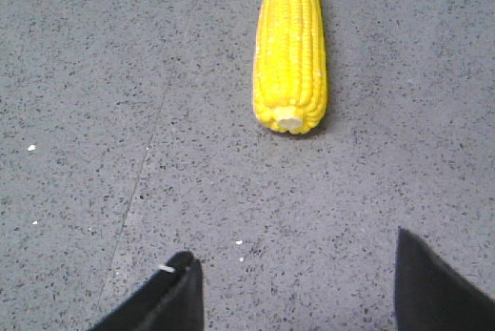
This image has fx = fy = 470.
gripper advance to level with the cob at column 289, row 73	205 millimetres
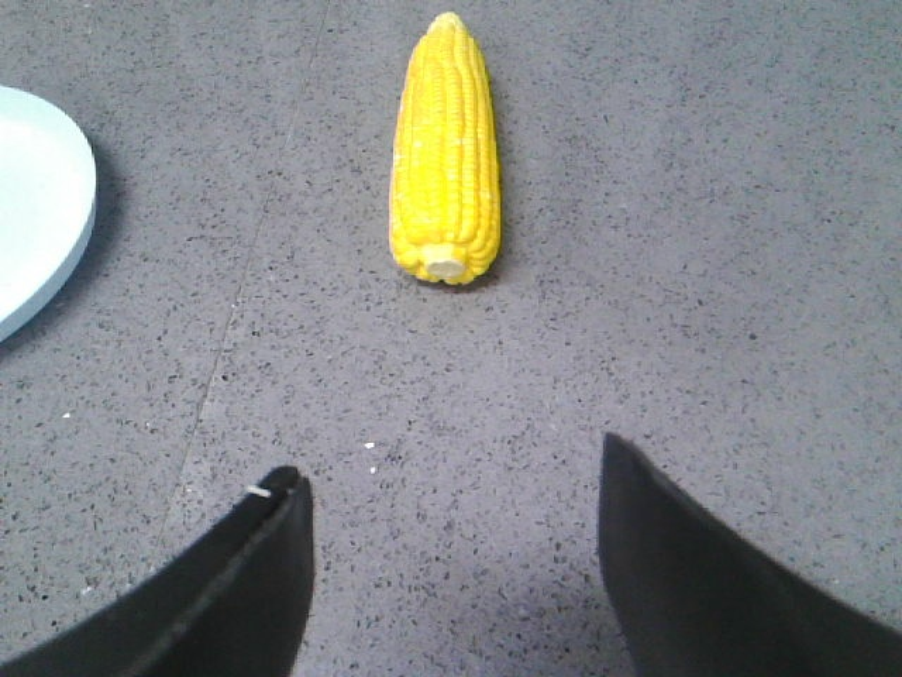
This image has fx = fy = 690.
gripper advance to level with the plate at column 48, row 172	264 millimetres
